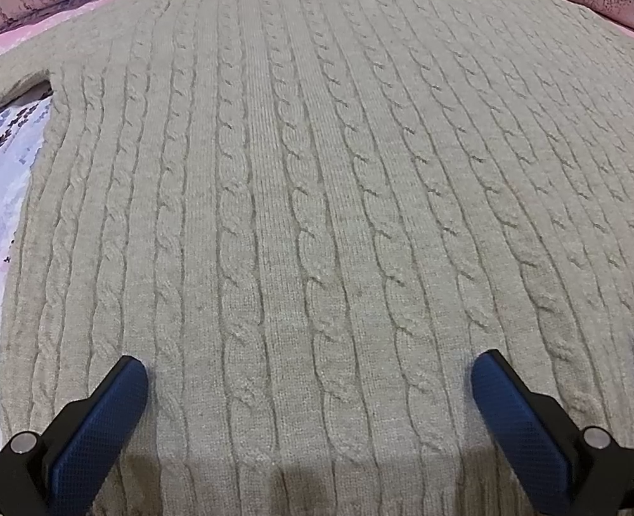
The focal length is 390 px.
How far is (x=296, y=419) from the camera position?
103mm

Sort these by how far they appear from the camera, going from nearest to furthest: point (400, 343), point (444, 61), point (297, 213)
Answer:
1. point (400, 343)
2. point (297, 213)
3. point (444, 61)

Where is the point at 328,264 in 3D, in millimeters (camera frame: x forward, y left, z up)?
(128, -4, -2)

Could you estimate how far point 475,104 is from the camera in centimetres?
17.7

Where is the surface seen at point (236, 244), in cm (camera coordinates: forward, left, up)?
(13.2, 2.8, 0.5)

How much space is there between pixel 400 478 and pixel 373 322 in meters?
0.049

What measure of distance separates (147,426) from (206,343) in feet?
0.105

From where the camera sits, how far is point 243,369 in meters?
0.111

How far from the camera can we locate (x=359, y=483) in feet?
0.309

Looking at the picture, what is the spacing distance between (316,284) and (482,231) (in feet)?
0.215

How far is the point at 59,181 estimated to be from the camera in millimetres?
147

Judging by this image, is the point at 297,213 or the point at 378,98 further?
the point at 378,98

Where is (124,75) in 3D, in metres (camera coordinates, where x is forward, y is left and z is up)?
(0.186, 0.110, 0.103)

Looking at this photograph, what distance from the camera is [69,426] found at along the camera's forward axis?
70 millimetres

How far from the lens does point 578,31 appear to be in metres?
0.247

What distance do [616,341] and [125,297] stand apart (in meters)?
0.178

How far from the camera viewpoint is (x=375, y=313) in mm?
120

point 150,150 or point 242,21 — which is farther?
point 242,21

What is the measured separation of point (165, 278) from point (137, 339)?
0.075 feet

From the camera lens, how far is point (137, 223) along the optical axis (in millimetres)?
136

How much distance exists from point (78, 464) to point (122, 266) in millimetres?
77

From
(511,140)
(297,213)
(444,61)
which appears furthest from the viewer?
(444,61)

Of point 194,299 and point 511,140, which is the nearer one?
point 194,299
